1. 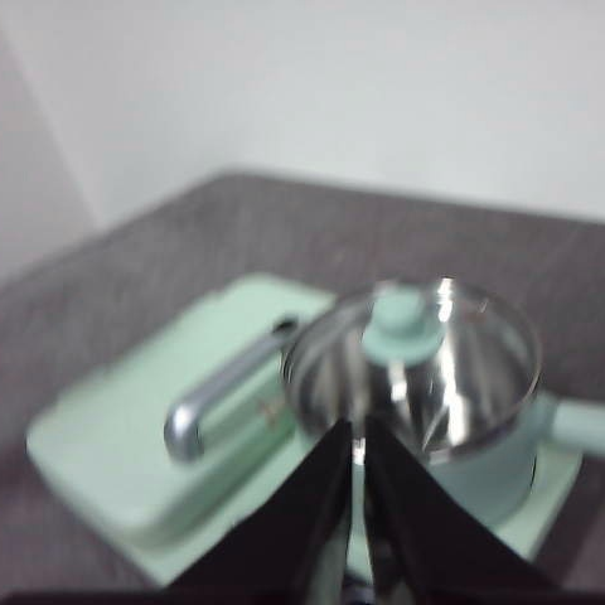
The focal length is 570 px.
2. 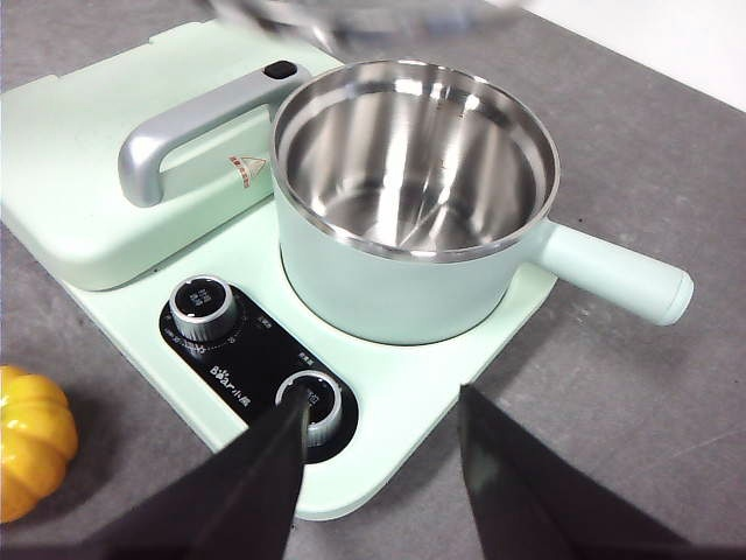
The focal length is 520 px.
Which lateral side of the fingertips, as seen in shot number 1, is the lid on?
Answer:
Right.
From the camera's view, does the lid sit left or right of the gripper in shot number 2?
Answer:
Left.
